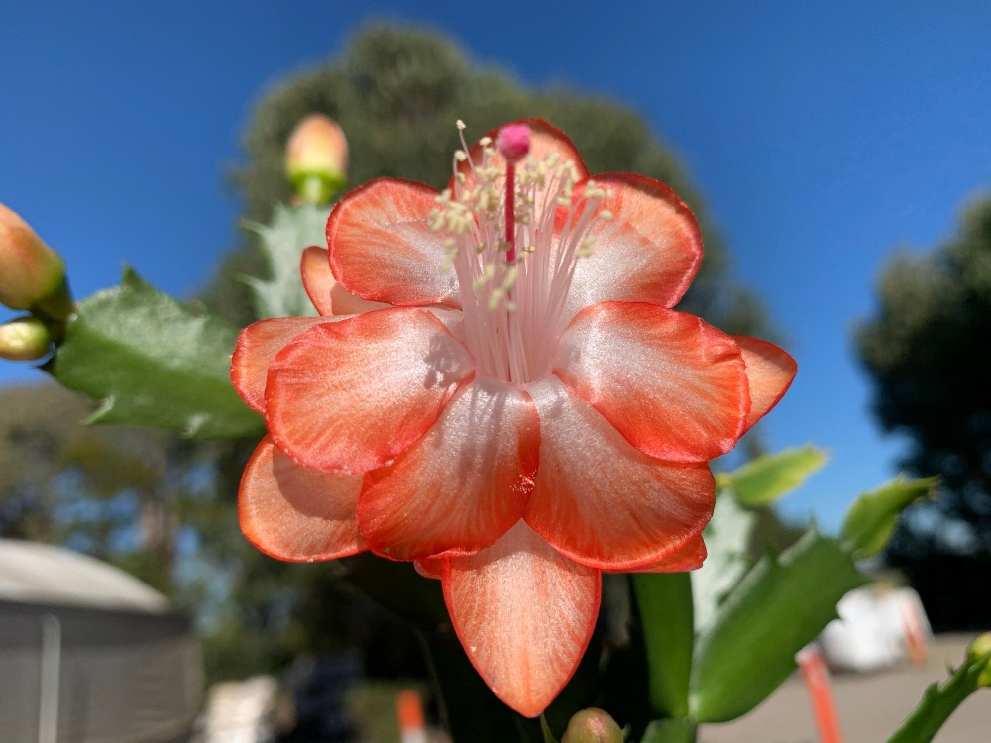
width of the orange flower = 6.3 cm
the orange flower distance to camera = 12.3 cm
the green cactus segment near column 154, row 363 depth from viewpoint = 13.3 cm
